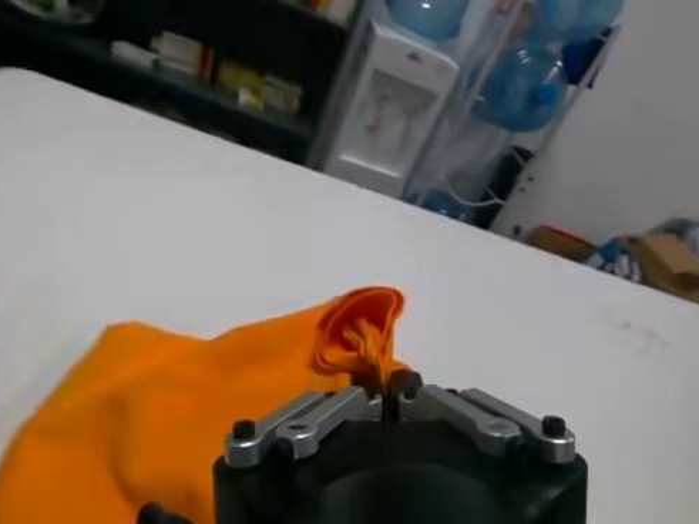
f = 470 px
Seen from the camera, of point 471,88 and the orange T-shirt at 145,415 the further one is point 471,88.
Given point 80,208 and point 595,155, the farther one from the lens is point 595,155.
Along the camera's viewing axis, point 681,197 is 2.17 m out.
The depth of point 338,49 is 1.74 m.
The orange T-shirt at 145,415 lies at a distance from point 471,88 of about 1.61 m.
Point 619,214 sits 2.21 m from the camera.
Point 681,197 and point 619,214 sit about 0.28 m from each other.
